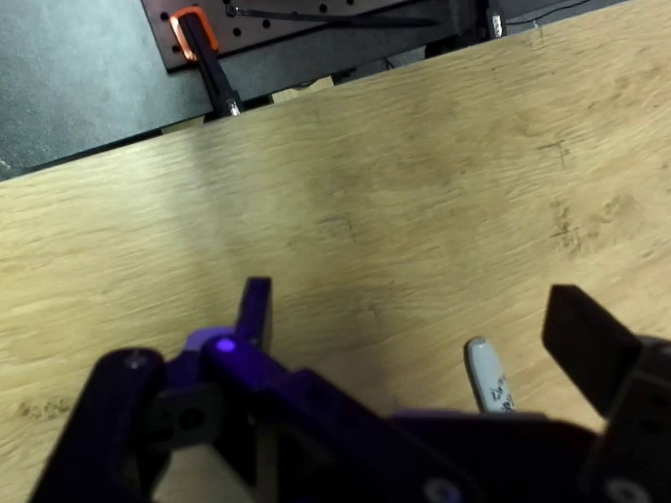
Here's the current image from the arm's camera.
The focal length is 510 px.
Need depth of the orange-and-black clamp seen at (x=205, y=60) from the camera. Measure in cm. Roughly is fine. 40 cm
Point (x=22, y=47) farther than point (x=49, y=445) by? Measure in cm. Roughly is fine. 11 cm
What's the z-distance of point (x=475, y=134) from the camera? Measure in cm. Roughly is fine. 33 cm
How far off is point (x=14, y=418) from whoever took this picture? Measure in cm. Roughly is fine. 26 cm
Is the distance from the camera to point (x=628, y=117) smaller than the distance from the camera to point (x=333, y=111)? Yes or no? no
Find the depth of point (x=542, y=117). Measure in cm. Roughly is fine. 34 cm
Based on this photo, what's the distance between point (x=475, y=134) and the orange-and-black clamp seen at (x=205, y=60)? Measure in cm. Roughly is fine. 22 cm
